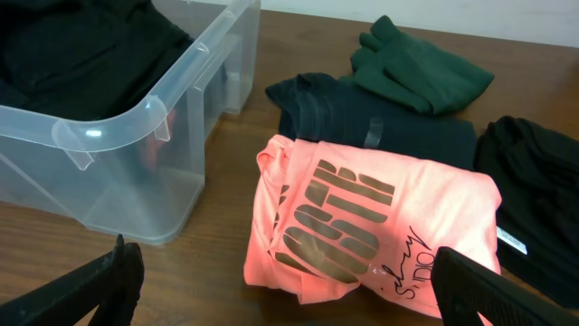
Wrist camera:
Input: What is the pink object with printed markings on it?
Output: A folded garment
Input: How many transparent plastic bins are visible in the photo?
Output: One
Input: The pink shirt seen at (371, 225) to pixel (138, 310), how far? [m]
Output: 0.169 m
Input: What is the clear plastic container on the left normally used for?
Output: It is normally used for storing and holding items.
